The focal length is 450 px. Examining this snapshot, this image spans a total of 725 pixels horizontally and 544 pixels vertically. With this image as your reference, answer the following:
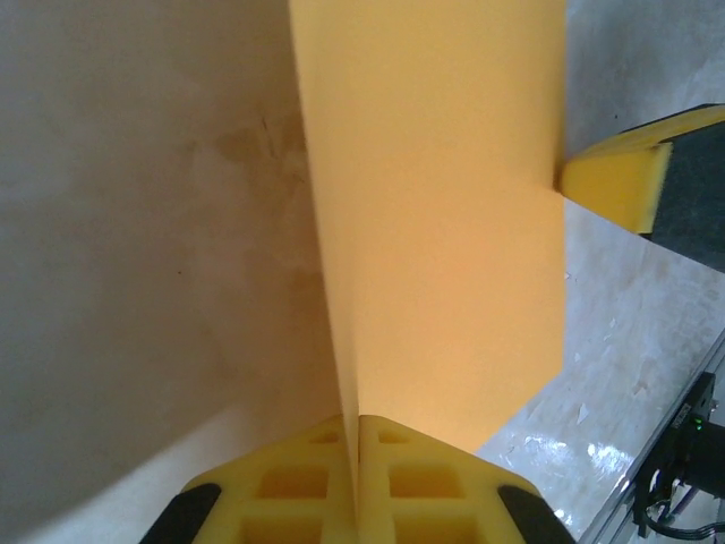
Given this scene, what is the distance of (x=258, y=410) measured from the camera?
4.35 inches

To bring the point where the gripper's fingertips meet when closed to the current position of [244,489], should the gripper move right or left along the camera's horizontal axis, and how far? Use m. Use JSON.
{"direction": "left", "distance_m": 0.017}

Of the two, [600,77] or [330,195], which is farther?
[600,77]

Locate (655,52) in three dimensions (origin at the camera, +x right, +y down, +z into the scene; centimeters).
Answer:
(16.4, -12.2, 24.1)

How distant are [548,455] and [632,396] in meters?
0.13

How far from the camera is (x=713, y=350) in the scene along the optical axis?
0.49 m

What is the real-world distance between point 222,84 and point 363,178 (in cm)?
4.4

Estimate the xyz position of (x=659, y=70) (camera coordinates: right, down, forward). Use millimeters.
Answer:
(173, -116, 250)

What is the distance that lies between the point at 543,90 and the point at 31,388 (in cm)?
18.6

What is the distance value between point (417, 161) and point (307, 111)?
4.1 centimetres

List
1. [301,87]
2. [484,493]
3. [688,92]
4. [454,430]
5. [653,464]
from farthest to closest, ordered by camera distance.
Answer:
1. [653,464]
2. [688,92]
3. [454,430]
4. [301,87]
5. [484,493]

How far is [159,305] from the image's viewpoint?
9.1cm

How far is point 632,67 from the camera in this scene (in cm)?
22.5

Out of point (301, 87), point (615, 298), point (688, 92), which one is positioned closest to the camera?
point (301, 87)

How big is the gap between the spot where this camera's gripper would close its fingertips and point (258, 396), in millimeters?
30

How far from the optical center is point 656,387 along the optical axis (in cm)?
35.6

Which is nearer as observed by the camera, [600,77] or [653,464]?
[600,77]

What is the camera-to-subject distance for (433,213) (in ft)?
0.47

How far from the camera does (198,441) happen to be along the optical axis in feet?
0.33

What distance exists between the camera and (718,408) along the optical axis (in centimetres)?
51.2

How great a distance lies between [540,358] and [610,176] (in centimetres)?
8.8

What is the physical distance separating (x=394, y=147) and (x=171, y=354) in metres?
0.08

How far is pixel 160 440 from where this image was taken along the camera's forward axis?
0.10 m

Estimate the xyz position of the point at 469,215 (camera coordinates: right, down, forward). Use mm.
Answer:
(40, -21, 155)

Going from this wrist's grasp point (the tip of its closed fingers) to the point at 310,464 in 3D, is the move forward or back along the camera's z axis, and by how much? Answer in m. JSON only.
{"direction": "back", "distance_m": 0.022}

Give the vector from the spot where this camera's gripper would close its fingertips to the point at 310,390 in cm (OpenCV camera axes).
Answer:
(-1.3, -0.3, 2.7)

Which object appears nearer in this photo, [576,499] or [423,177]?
[423,177]
